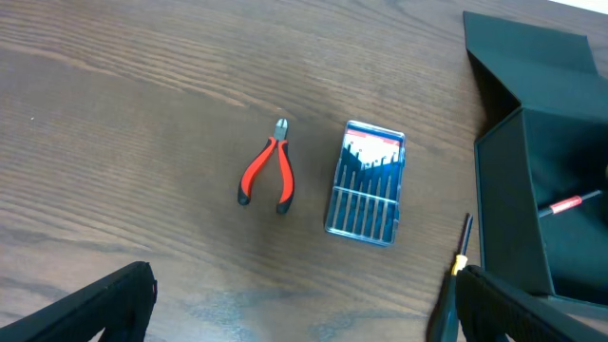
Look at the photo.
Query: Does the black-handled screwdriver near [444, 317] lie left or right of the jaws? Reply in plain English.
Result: To bring the tool in line with the black-handled screwdriver near [444, 317], nudge it right.
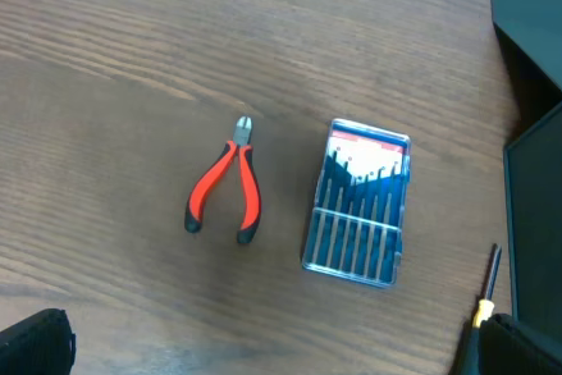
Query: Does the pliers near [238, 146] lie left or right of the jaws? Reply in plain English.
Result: To bring the tool in line with the pliers near [238, 146], nudge it left.
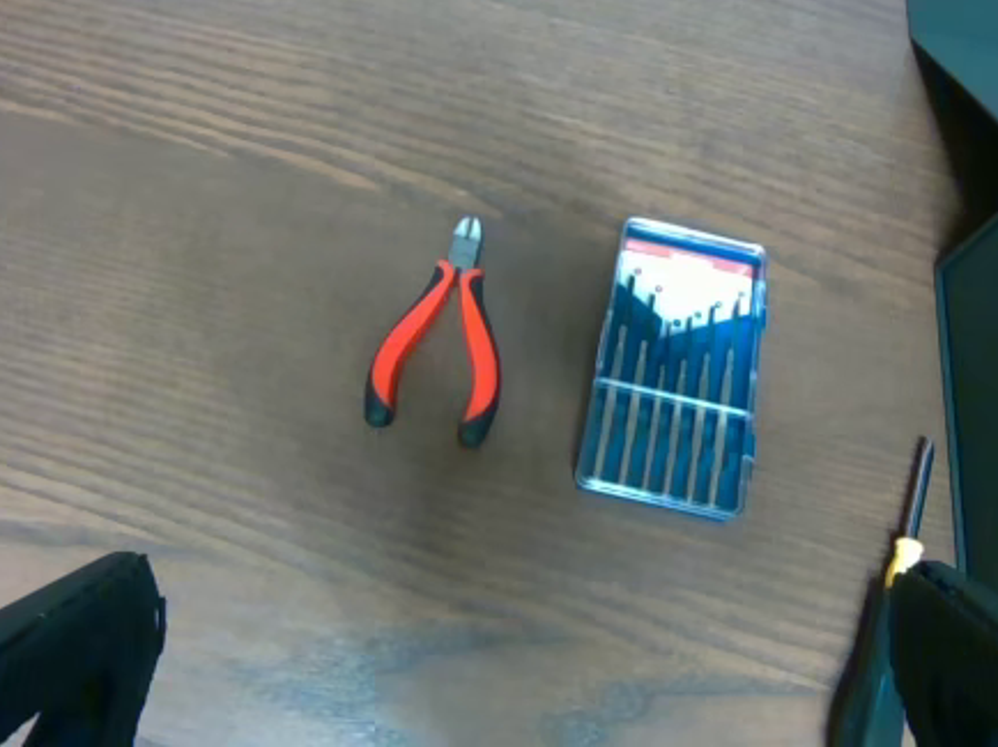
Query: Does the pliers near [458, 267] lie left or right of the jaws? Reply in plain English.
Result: To bring the tool in line with the pliers near [458, 267], nudge it left.
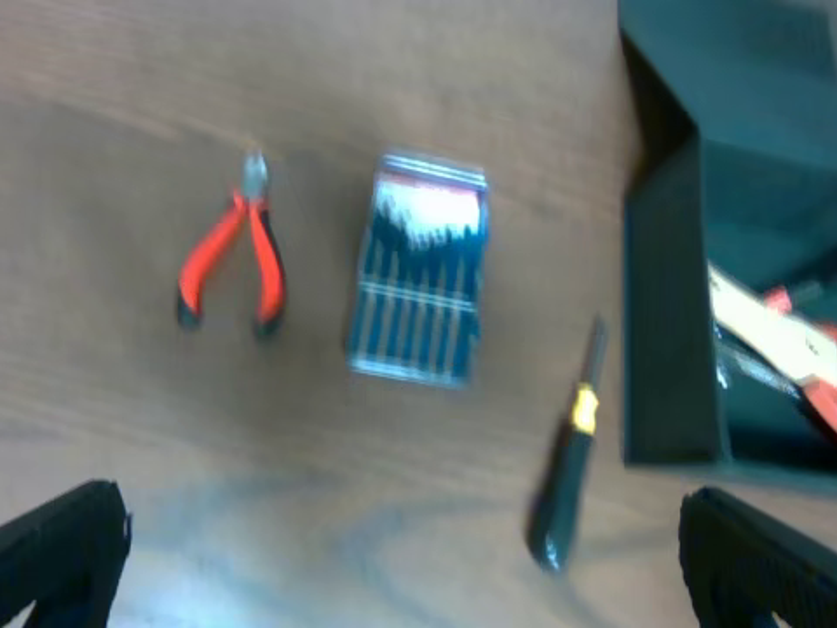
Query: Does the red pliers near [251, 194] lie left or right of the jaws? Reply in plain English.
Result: To bring the tool in line with the red pliers near [251, 194], nudge it left.
